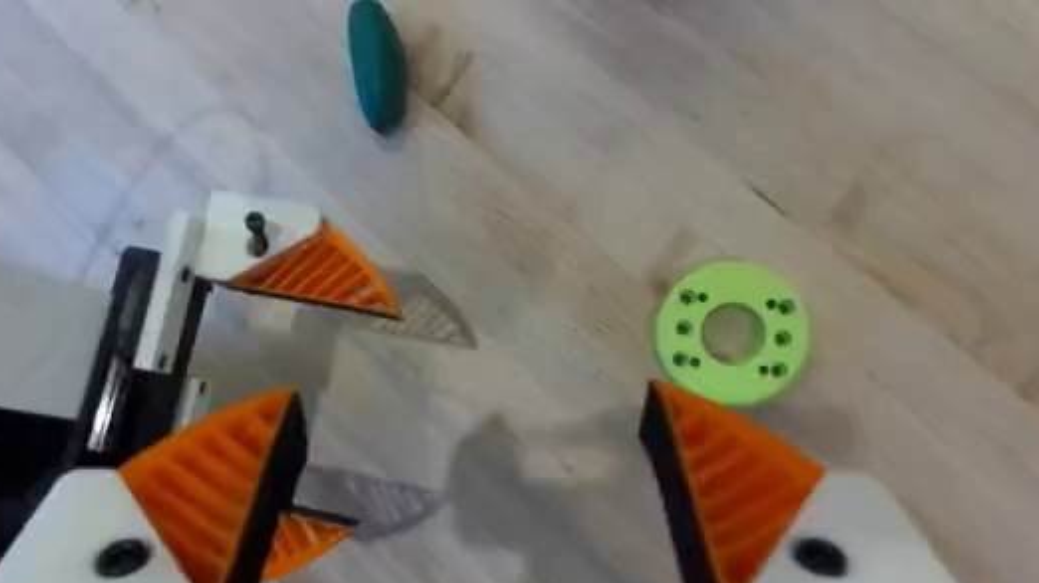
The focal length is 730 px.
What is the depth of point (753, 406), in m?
0.457
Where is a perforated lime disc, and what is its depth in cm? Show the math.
Pixel: (731, 333)
Endpoints: (665, 298), (802, 366)
Apparent size = sqrt((802 - 665)**2 + (366 - 298)**2) = 153 px
Physical size ~ 9.0 cm
Depth = focal length * physical size / apparent size = 730 * 9.0 / 153 = 42.9 cm
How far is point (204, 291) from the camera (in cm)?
34.5
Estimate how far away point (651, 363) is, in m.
0.468
